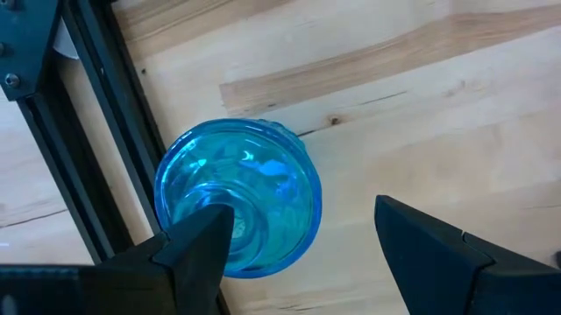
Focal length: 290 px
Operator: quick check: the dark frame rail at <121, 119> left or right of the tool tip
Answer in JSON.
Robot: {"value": "left"}
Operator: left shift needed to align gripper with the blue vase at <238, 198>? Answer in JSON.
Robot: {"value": true}
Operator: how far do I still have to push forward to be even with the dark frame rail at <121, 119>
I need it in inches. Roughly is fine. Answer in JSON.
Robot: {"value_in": 3}
